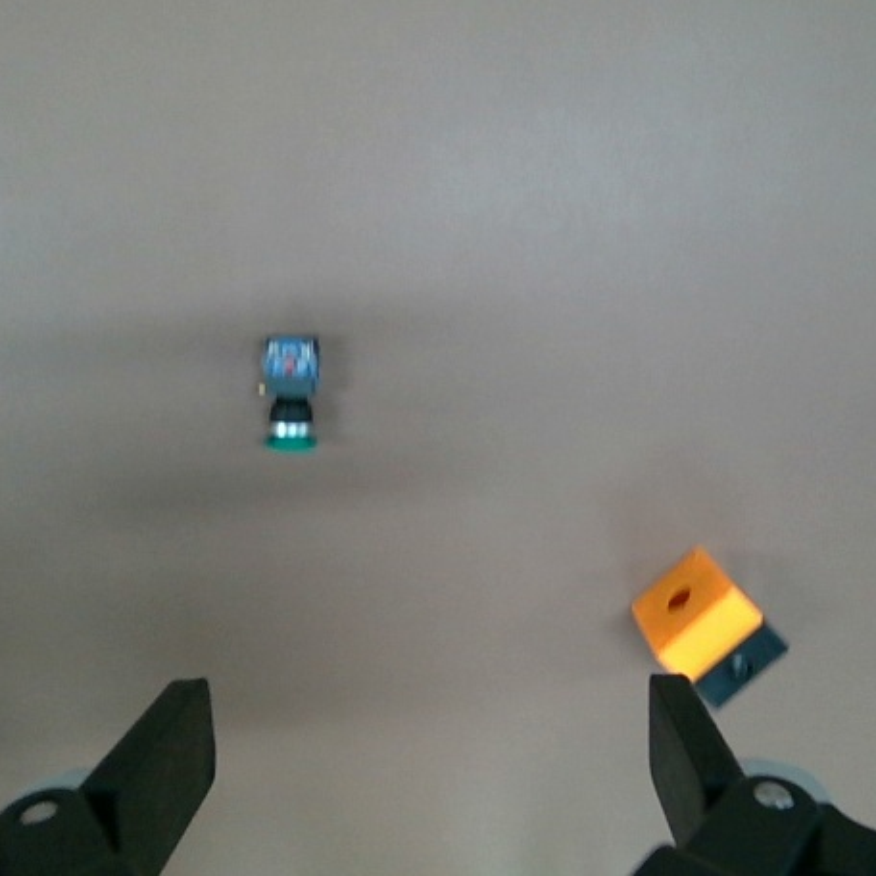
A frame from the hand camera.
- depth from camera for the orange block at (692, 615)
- 51.7 cm
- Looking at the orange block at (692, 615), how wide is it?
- 7.3 cm
